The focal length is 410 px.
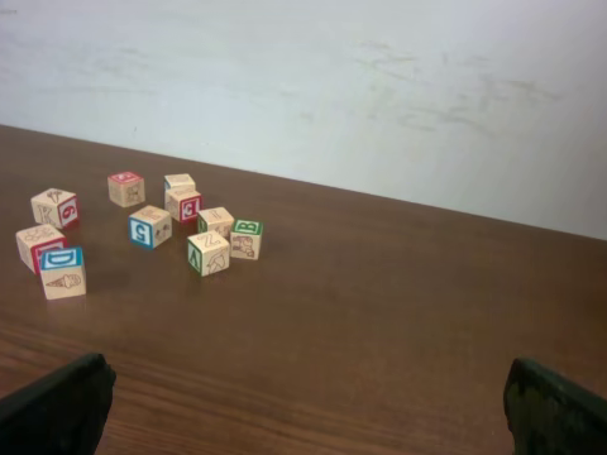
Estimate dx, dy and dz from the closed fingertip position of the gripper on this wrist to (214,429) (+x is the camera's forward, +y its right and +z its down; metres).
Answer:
(0.167, -0.057, 0.095)

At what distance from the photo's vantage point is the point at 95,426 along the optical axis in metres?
0.089

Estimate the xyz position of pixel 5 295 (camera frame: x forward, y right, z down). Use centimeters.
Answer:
(33.9, -24.7, 5.6)

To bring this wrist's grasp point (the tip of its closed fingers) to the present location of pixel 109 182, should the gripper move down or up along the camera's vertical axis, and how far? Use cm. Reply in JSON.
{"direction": "up", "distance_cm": 8.8}

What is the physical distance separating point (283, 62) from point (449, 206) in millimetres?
320

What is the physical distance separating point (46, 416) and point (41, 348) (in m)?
0.274

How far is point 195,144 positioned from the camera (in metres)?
0.635

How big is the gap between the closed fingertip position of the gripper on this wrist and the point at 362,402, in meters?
0.225

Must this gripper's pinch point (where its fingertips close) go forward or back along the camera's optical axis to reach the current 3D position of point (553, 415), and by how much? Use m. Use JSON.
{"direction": "back", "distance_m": 0.018}

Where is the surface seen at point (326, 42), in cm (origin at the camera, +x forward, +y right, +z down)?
(53.5, 3.1, -24.3)

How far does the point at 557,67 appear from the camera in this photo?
505 mm

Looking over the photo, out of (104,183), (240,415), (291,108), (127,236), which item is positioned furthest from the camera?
(291,108)

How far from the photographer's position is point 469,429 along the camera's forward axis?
0.288m

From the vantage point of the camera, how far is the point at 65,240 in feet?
1.219

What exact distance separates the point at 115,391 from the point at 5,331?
0.107 m

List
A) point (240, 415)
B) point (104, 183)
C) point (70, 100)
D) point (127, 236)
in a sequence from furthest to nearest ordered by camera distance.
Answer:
point (70, 100) > point (104, 183) > point (127, 236) > point (240, 415)

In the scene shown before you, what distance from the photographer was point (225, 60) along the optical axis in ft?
1.857

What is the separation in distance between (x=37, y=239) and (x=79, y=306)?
76mm

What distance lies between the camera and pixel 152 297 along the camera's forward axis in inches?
14.26

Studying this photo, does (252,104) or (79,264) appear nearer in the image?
(79,264)

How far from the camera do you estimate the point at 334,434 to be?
0.889ft

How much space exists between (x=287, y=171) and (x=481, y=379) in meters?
0.405

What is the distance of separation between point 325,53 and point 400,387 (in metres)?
0.423

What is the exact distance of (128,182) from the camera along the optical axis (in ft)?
1.588

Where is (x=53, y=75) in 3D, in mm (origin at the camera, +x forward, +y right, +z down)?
(615, -376, -230)

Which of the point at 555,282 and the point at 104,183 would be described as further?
the point at 104,183

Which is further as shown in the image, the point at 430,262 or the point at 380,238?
the point at 380,238
